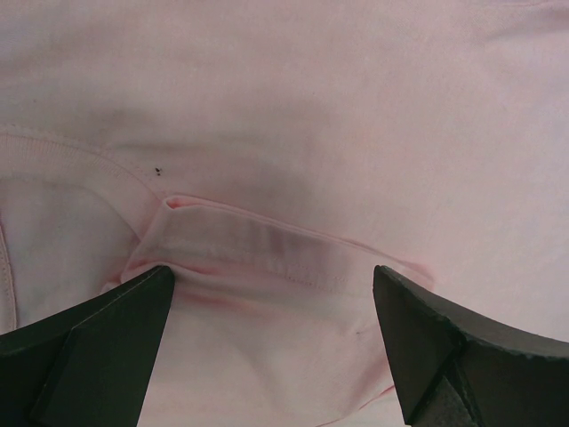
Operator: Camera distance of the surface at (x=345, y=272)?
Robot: ~18.4 cm
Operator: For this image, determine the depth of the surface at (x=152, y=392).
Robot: ~16.9 cm
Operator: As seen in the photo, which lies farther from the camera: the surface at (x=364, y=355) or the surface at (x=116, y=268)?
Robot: the surface at (x=364, y=355)
